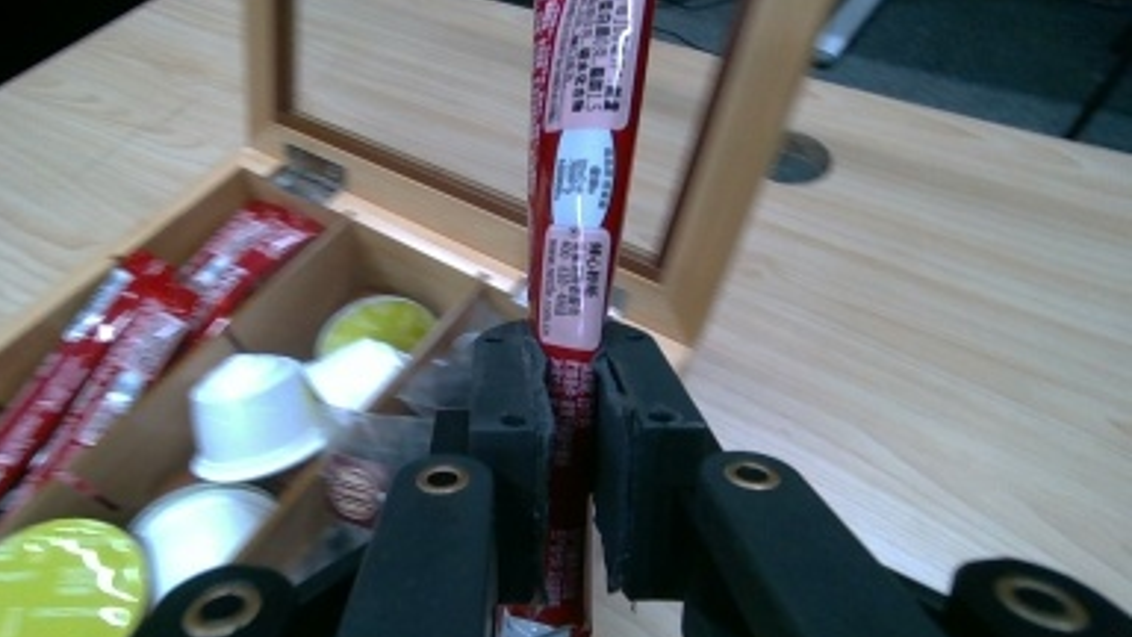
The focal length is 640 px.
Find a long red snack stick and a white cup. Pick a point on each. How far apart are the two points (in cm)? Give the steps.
Long red snack stick: at (591, 7), depth ≈ 8.2 cm
White cup: at (257, 417), depth ≈ 21.7 cm
Difference across the image ≈ 11.9 cm
Depth difference = 21.7 - 8.2 = 13.5 cm
Total distance = sqrt(difference across the image^2 + depth difference^2) = sqrt(11.9^2 + 13.5^2) = 18.0 cm
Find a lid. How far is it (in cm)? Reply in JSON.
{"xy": [57, 573], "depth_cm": 19.1}
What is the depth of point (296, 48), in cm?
28.0
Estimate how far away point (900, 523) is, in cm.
24.8
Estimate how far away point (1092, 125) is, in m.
1.281
